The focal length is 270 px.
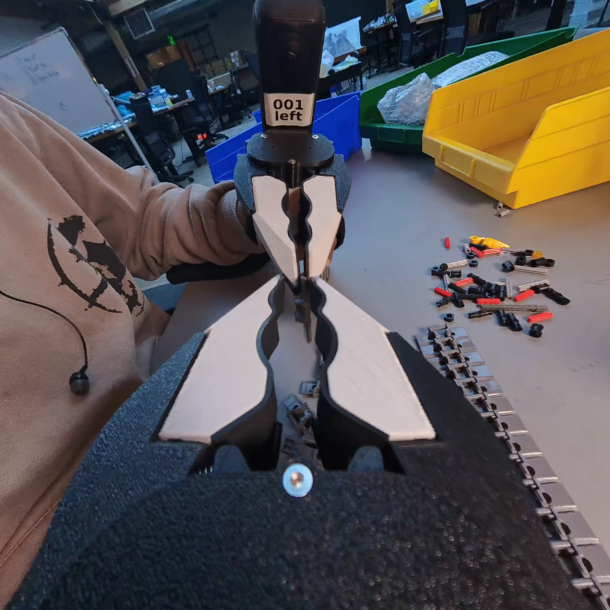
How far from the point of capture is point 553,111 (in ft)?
0.780

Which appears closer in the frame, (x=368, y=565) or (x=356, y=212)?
(x=368, y=565)

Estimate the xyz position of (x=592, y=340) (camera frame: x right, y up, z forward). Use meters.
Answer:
(0.197, -0.024, 0.189)

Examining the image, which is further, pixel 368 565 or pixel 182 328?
pixel 182 328

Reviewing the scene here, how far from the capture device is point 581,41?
372 mm

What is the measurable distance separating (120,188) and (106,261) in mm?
122

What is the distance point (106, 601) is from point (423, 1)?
600.2 centimetres

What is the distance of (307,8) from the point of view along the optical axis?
0.160 m

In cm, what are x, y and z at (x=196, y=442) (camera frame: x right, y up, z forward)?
(-2.5, -3.1, 6.2)

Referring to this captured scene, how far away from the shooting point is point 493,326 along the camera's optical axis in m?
0.216

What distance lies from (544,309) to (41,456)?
38.8cm

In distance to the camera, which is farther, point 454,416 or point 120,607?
point 454,416

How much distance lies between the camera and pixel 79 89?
2.177 m

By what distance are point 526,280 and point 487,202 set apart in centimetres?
14.8

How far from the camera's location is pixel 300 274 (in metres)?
0.172

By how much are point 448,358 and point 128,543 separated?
0.205 meters

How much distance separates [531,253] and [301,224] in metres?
0.212

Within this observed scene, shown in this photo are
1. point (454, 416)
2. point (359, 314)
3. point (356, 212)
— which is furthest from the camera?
point (356, 212)

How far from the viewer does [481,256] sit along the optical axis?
10.72 inches

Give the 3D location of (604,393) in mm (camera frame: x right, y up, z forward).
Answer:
(180, -53, 165)

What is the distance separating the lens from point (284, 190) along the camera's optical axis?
0.651 ft

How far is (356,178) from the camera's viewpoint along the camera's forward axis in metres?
0.506

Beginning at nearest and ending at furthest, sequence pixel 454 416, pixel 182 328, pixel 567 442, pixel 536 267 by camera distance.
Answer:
1. pixel 454 416
2. pixel 567 442
3. pixel 536 267
4. pixel 182 328
